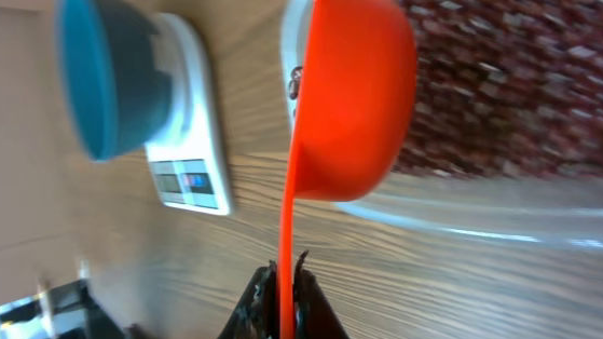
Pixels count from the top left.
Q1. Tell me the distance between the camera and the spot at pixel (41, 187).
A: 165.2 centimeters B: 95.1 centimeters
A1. B

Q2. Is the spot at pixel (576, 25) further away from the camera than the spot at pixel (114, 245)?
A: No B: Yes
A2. A

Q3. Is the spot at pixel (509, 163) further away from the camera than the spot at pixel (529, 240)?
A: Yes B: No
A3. B

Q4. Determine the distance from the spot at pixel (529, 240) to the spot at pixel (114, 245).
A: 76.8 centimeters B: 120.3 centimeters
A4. A

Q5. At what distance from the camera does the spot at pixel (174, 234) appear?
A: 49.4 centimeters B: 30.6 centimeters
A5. A

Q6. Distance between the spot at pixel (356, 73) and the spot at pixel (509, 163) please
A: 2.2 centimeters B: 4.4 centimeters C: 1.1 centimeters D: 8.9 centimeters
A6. D

